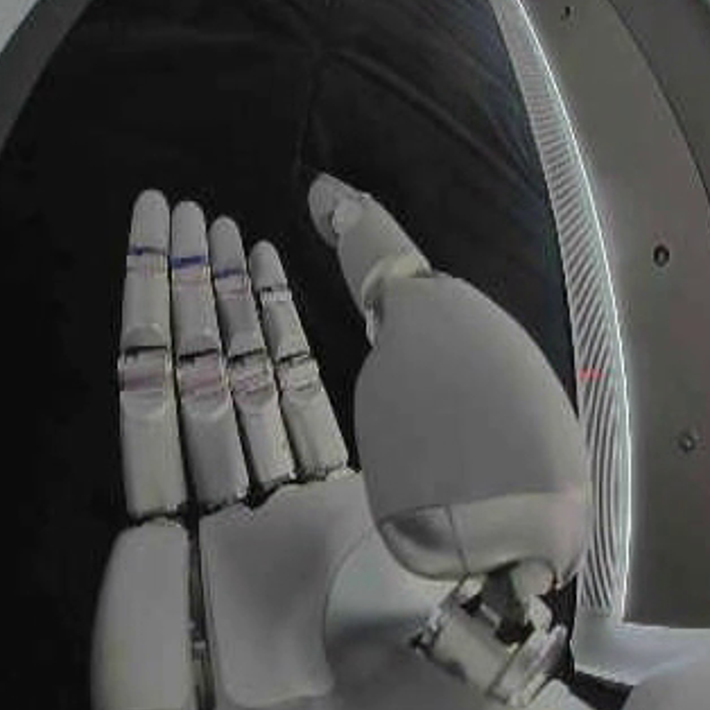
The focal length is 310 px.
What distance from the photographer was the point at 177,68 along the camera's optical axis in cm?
52.3

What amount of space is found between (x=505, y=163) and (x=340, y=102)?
0.707m

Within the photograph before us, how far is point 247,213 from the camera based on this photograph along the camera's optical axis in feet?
1.886

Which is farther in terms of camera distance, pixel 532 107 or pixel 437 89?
pixel 532 107

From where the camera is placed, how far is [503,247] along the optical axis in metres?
0.916

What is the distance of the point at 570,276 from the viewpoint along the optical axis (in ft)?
3.501

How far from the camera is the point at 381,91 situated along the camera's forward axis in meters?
0.783

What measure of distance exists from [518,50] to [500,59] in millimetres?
266

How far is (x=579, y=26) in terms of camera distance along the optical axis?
110.6cm

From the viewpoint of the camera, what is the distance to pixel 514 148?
3.522 feet

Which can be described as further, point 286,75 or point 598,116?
point 598,116

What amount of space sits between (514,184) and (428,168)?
0.461 metres

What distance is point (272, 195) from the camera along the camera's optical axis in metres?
0.602

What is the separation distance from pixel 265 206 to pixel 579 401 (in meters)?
1.197

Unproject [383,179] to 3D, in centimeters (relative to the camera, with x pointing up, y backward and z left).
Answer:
(36.5, -73.8, -7.5)

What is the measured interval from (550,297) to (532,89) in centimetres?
104.2

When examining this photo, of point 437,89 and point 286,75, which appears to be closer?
point 286,75

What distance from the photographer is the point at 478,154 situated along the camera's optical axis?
941 mm

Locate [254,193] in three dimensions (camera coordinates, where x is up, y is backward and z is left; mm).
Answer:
(270, -585, 215)

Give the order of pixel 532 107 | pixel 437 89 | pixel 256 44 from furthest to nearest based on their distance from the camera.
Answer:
1. pixel 532 107
2. pixel 437 89
3. pixel 256 44

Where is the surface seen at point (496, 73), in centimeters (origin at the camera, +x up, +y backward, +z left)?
(110.7, -115.5, -72.4)

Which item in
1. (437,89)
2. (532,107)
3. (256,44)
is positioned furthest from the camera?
(532,107)

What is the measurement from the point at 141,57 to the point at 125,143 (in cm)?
22.9
